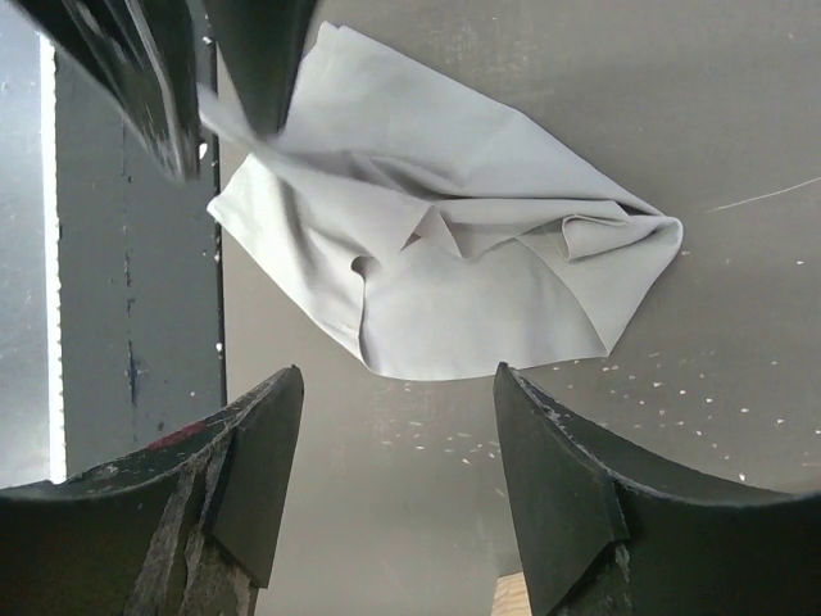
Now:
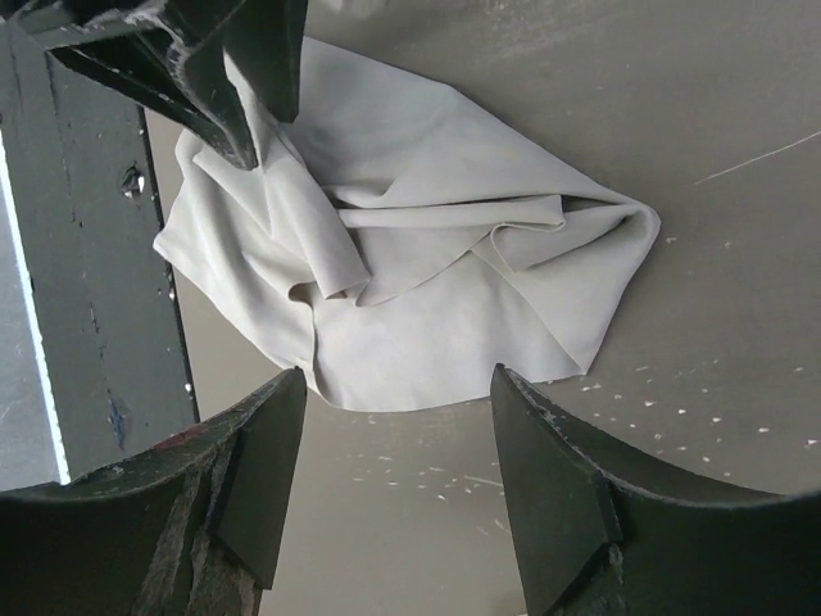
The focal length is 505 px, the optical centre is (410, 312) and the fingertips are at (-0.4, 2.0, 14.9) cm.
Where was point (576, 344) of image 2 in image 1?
[606, 328]
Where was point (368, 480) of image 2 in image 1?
[397, 444]
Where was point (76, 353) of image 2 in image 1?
[98, 304]
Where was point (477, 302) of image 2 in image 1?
[521, 286]
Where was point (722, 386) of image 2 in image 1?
[716, 373]
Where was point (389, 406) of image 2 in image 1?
[426, 375]
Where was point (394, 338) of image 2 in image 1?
[440, 313]
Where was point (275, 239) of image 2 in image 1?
[336, 214]
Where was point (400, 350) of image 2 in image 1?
[445, 325]
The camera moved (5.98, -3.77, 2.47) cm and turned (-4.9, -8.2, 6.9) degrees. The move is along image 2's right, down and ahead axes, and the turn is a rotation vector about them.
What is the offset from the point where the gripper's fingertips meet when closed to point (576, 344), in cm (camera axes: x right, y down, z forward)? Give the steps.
Match in image 1: (606, 328)
Lens distortion: small
Corrected for the turn = (606, 328) rotated by (4.9, 8.2, -6.9) degrees = (693, 254)
Shift in x = 693 - 576 = 117 px
Pixels from centre = 693 - 410 = 283 px
Depth = (focal length * move right - pixels from centre * move ahead) / shift = (505 * 5.98 - 283 * 2.47) / 117 = (3019.9 - 699.01) / 117 = 2320.89 / 117 = 19.8 cm
Right of the camera = (x - centre x) * depth / focal length = (576 - 410) * 19.8 / 505 = 6.5 cm
Down from the camera = (y - centre y) * depth / focal length = (344 - 312) * 19.8 / 505 = 1.3 cm
Offset = (right, down, depth) - fingertips = (6.5, 1.3, 19.8) - (-0.4, 2.0, 14.9) = (6.9, -0.7, 4.9) cm
Is that point where the fingertips would close? no
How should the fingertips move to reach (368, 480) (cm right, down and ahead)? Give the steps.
Match in image 1: (397, 444)
Lens distortion: small
Corrected for the turn = (397, 444) rotated by (4.9, 8.2, -6.9) degrees = (482, 396)
Shift in x = 482 - 368 = 114 px
Pixels from centre = 482 - 410 = 72 px
Depth = (focal length * move right - pixels from centre * move ahead) / shift = (505 * 5.98 - 72 * 2.47) / 114 = (3019.9 - 177.84) / 114 = 2842.06 / 114 = 24.9 cm
Right of the camera = (x - centre x) * depth / focal length = (368 - 410) * 24.9 / 505 = -2.1 cm
Down from the camera = (y - centre y) * depth / focal length = (480 - 312) * 24.9 / 505 = 8.3 cm
Offset = (right, down, depth) - fingertips = (-2.1, 8.3, 24.9) - (-0.4, 2.0, 14.9) = (-1.7, 6.3, 10.0) cm
Is that point where the fingertips would close? no
